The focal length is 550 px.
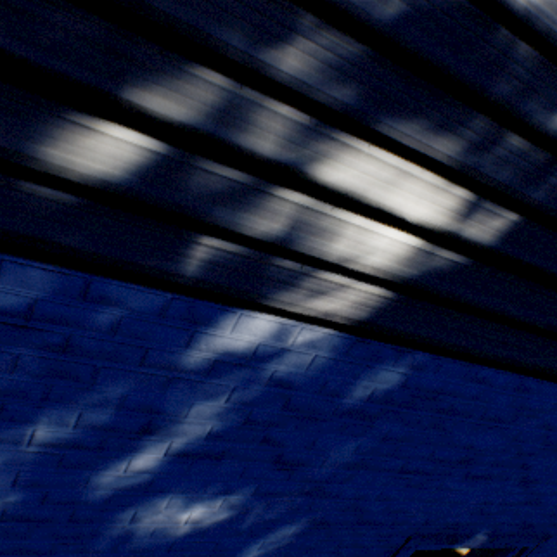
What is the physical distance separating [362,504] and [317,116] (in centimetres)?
155

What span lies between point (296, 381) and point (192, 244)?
567mm

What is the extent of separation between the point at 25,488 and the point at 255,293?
2.78 ft

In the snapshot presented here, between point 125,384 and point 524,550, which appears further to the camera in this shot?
point 524,550

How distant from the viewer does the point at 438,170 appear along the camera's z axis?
1327 millimetres

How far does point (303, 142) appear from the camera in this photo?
1.19m

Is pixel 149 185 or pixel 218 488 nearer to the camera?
pixel 149 185

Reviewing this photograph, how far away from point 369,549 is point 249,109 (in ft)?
6.48

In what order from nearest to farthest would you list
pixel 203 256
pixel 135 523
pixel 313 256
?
pixel 203 256 → pixel 313 256 → pixel 135 523

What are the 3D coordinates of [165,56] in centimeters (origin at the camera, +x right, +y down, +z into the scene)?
(-20, -40, 103)

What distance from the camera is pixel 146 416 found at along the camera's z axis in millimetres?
1513

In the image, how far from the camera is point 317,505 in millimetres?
2013

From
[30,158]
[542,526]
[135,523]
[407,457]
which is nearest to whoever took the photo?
[30,158]

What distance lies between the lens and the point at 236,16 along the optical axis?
1.02 m

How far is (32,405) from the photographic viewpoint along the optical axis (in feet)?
4.55

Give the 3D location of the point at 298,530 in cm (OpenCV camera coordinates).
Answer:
(8, 96, 207)

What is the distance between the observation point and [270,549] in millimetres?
2089

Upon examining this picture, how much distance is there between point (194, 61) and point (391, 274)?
0.74 metres

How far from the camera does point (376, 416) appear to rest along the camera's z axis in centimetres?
181

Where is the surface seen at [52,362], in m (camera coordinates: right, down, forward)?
(-0.53, 0.20, 1.33)

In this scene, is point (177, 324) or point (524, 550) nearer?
point (177, 324)

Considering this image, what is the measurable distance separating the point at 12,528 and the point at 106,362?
0.66 m

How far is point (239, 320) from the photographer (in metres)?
1.42
